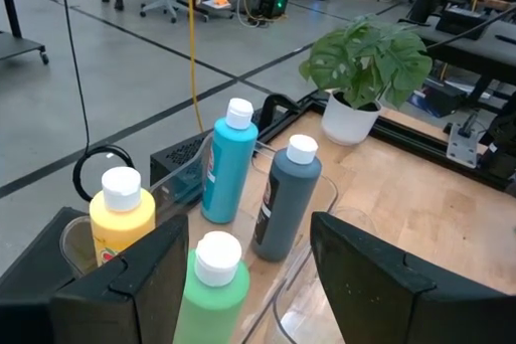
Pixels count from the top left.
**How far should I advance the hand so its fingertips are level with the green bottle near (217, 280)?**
Something like 67 millimeters.

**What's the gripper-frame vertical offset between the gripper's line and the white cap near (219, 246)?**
59 millimeters down in the wrist view.

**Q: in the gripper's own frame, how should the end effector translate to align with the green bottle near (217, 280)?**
10 millimeters left and 79 millimeters down, roughly.

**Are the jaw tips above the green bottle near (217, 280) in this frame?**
Yes.

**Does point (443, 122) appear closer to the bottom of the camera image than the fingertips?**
No.

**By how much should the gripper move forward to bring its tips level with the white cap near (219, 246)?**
74 millimeters.

